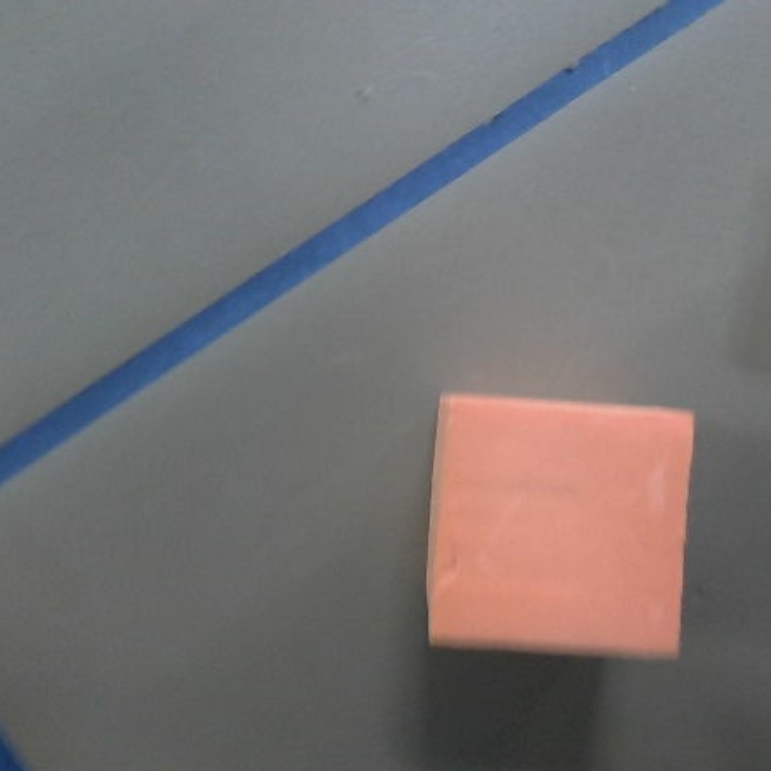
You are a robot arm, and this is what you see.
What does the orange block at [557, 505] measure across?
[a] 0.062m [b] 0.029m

a

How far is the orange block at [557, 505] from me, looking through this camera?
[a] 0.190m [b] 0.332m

a

